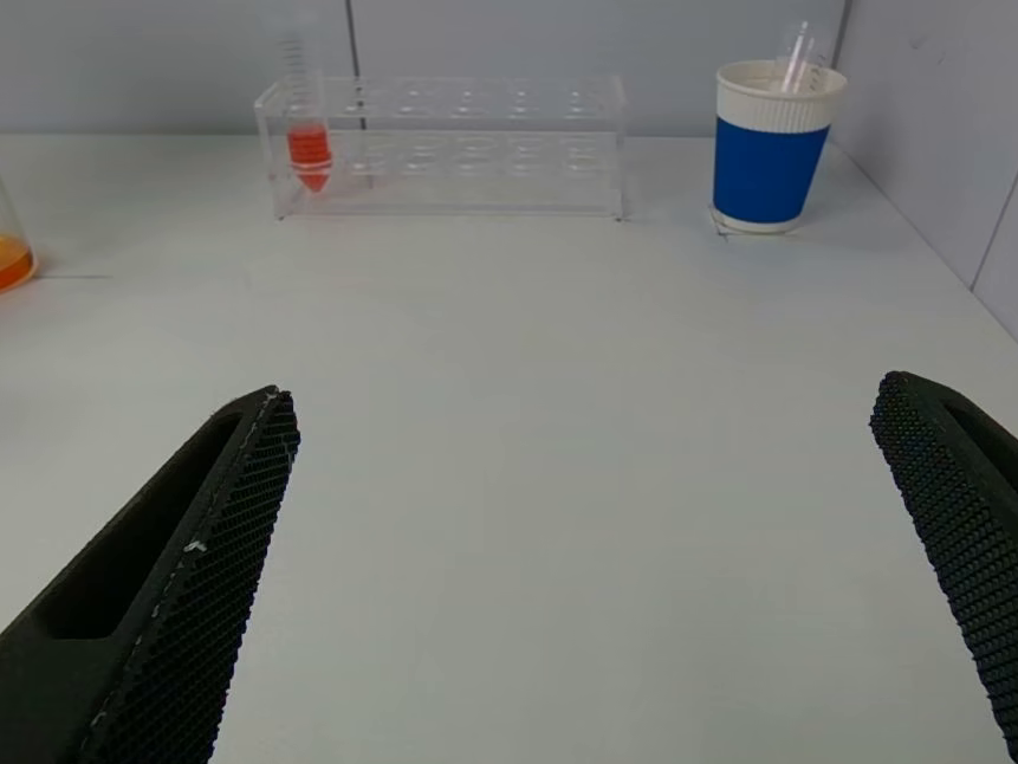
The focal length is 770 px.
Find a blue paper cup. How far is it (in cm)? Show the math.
Location: (775, 125)
Endpoints: (775, 232), (782, 62)
Span in the image = sqrt((782 - 775)**2 + (232 - 62)**2) = 170 px
True span ~ 10.9 cm
Distance from the camera = focal length * true span / span in the image = 770 * 10.9 / 170 = 49.4 cm
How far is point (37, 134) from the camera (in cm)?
66.8
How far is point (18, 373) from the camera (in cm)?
38.0
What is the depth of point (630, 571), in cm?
28.2
